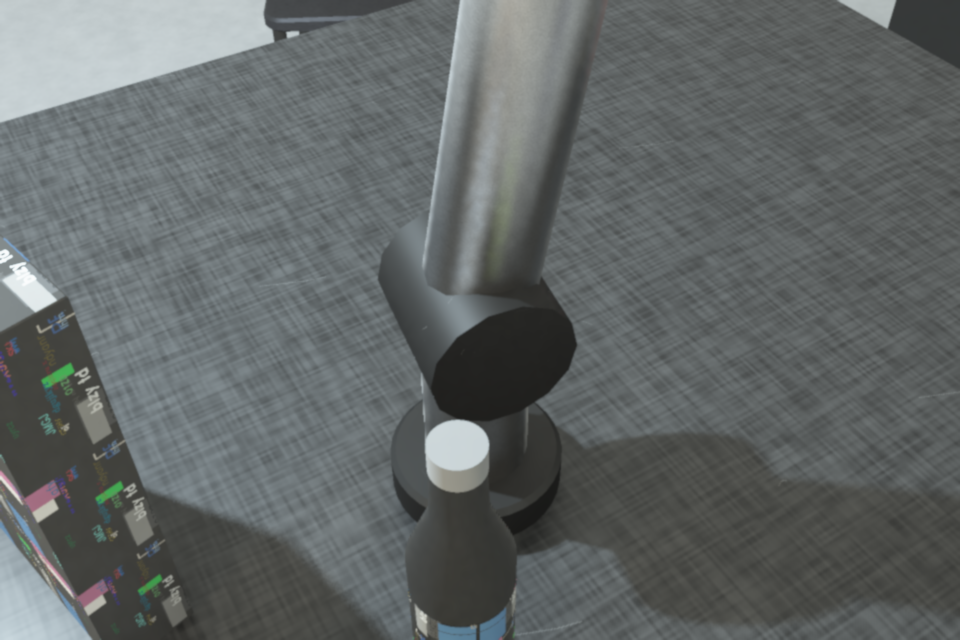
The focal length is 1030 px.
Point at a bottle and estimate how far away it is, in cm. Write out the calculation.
Pixel: (460, 545)
Opposite edges: (413, 530), (509, 530)
Size in pixels = 509 − 413 = 96 px
Physical size ≈ 5.0 cm
Distance = focal length × physical size ÷ size in pixels = 1030 × 5.0 ÷ 96 = 53.6 cm
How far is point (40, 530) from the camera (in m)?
0.54
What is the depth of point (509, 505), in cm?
69.6
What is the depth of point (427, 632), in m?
0.56
